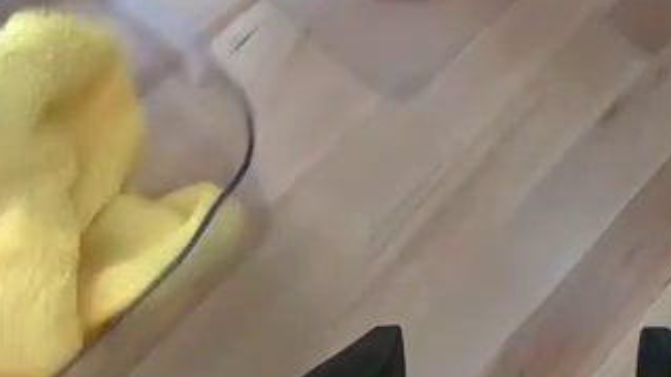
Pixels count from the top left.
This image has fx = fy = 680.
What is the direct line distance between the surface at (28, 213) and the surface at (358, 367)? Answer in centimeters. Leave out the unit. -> 25.3
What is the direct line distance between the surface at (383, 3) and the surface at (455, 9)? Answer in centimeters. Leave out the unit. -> 4.1
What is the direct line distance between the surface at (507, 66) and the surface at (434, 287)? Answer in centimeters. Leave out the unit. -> 13.3
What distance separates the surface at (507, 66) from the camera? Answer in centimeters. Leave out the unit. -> 37.9
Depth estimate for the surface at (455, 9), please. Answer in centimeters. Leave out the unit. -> 39.1
